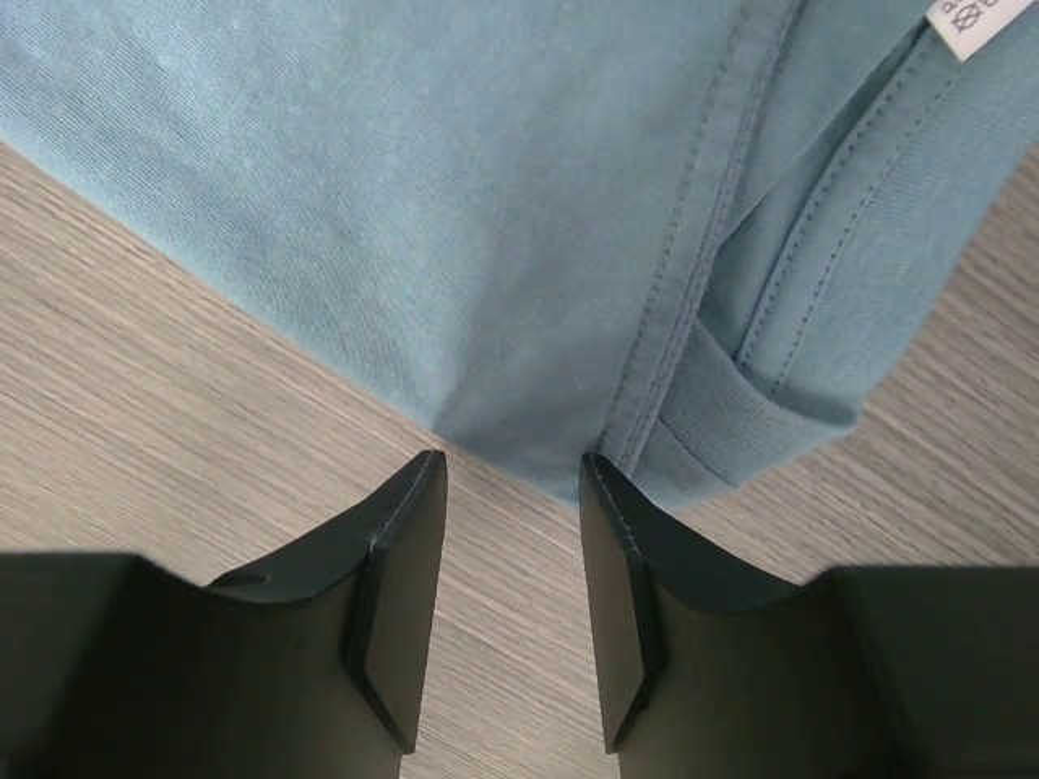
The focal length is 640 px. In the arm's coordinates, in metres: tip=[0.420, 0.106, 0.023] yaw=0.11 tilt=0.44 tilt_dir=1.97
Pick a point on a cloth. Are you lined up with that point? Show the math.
Cloth: at (646, 234)
Where the gripper would land: (514, 451)
Gap right in the picture ≈ 0.027 m
Gap up in the picture ≈ 0.054 m
Picture right, in the arm's axes = (cos(yaw), sin(yaw)) = (cos(0.11), sin(0.11)) = (0.994, 0.110)
Picture up, in the arm's axes = (-sin(yaw), cos(yaw)) = (-0.110, 0.994)
Move = gap right · picture right + gap up · picture up = 0.027 · (0.994, 0.110) + 0.054 · (-0.110, 0.994) = (0.021, 0.057) m
New position = tip + move = (0.420, 0.106) + (0.021, 0.057) = (0.441, 0.163) m
Length of the move = √(0.021² + 0.057²) = 0.061 m
Lined up (within 0.02 m)? 0.061 ≥ 0.02, so no
